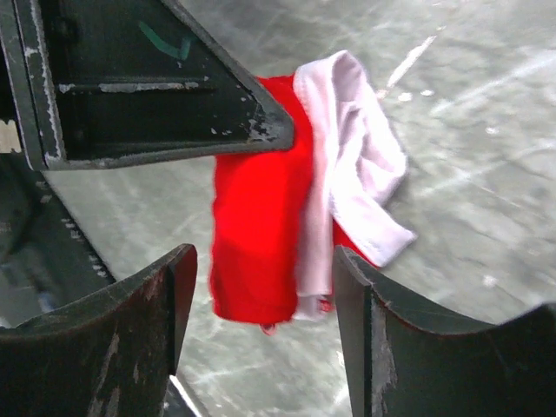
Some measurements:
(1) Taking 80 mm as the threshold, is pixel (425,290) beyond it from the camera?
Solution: yes
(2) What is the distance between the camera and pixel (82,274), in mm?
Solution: about 260 mm
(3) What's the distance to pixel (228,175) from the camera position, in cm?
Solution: about 14.8 cm
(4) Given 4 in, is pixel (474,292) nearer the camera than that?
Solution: no
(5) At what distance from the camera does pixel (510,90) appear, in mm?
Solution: about 140 mm
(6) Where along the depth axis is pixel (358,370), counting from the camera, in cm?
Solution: about 10.1 cm
